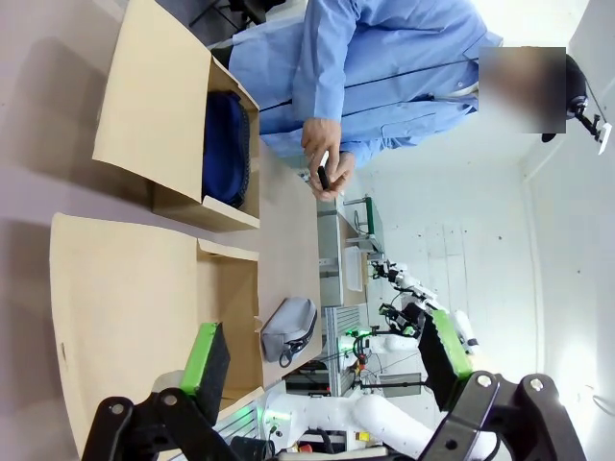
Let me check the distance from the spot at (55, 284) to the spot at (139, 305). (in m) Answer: ~0.099 meters
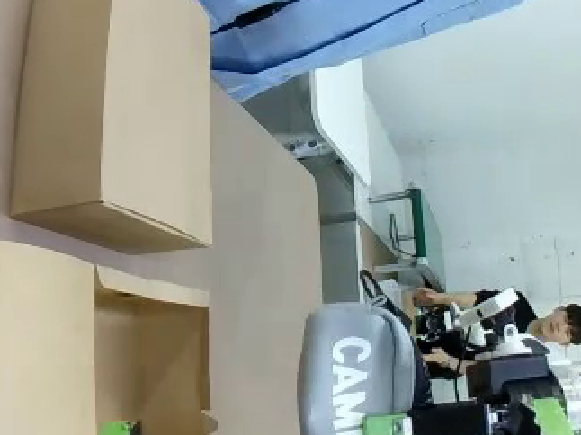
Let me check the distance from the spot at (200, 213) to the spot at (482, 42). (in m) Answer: ~2.965 meters
